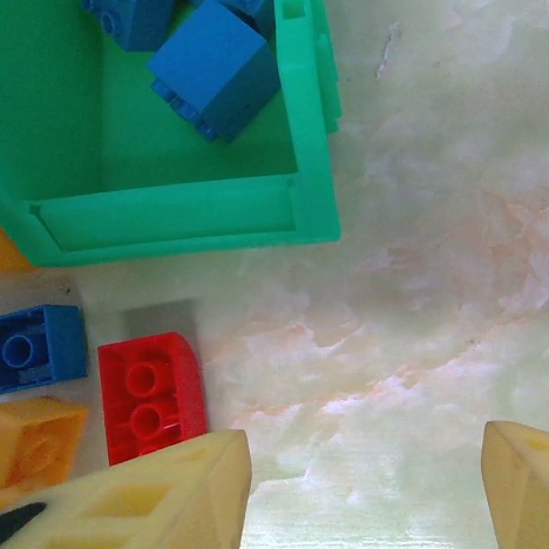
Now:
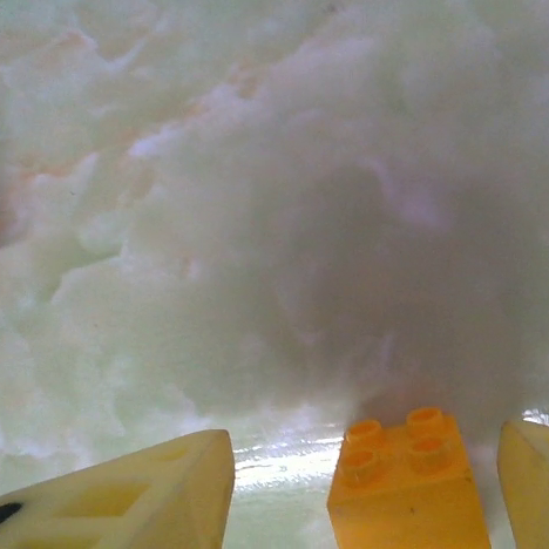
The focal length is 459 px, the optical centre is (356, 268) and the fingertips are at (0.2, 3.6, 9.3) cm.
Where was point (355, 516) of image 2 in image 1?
out of view
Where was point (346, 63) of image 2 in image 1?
[477, 378]
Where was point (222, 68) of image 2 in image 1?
[395, 365]
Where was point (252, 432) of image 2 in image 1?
out of view
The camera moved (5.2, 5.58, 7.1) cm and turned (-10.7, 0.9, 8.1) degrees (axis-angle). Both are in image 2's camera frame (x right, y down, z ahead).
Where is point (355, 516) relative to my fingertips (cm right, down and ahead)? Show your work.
In image 1: out of view, so can't triangulate
Estimated depth ~ 9.7 cm
Right of the camera = (x - centre x) * depth / focal length = (355 - 356) * 9.7 / 459 = 0.0 cm
Down from the camera = (y - centre y) * depth / focal length = (516 - 268) * 9.7 / 459 = 5.2 cm
From the fingertips = (right, down, depth) - fingertips = (0.0, 5.2, 9.7) - (0.2, 3.6, 9.3) = (-0.2, 1.6, 0.4) cm
Is that point where the fingertips would close? maybe
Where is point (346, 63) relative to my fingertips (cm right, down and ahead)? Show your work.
In image 1: (477, 378)
Lens distortion: small
With the camera's turn undone = (477, 378) rotated by (10.7, -0.9, -8.1) degrees = (475, 273)
Shift in y = 273 - 63 = 210 px
Pixels from centre = 273 - 268 = 5 px
Depth = (focal length * move down - pixels from centre * move ahead) / shift = (459 * 5.58 - 5 * 7.1) / 210 = (2561.22 - 35.5) / 210 = 2525.72 / 210 = 12.0 cm
Right of the camera = (x - centre x) * depth / focal length = (346 - 356) * 12.0 / 459 = -0.3 cm
Down from the camera = (y - centre y) * depth / focal length = (63 - 268) * 12.0 / 459 = -5.4 cm
From the fingertips = (right, down, depth) - fingertips = (-0.3, -5.4, 12.0) - (0.2, 3.6, 9.3) = (-0.5, -9.0, 2.7) cm
Is that point where the fingertips would close? no
